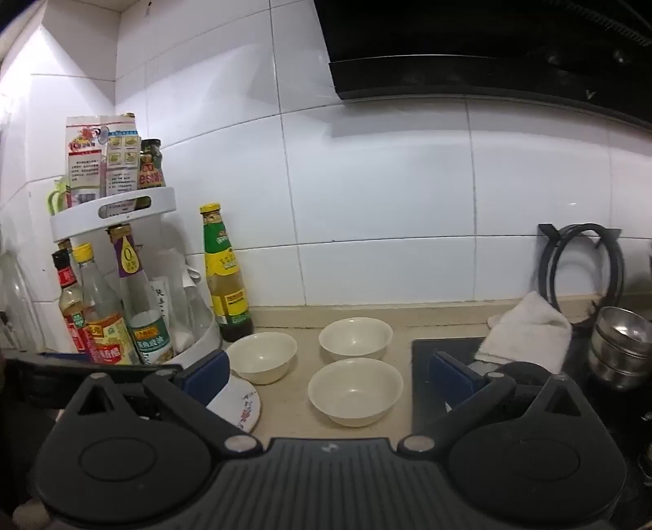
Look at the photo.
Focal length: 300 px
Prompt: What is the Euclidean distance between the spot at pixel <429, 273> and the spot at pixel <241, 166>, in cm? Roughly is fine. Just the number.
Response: 41

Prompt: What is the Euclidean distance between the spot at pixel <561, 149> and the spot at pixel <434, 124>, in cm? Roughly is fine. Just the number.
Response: 25

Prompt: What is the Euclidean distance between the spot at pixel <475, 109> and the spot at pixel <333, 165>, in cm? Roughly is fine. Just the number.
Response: 27

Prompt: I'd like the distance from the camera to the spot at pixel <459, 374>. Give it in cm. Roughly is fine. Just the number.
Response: 10

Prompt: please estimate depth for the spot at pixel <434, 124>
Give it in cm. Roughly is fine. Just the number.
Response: 44

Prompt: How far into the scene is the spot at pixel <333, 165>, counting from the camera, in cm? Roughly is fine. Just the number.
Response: 50

